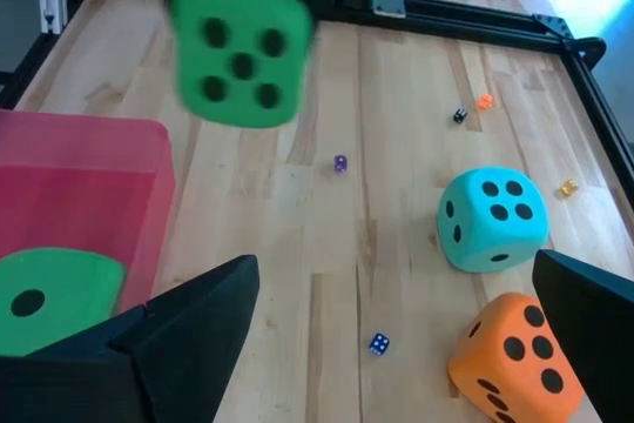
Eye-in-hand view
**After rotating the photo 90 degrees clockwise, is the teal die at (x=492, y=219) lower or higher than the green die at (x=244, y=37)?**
lower

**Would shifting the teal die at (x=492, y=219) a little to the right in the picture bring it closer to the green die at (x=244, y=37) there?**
no

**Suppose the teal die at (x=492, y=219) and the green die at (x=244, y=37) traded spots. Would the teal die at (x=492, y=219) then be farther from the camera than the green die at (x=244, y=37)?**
no

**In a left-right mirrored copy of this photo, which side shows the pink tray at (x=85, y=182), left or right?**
right

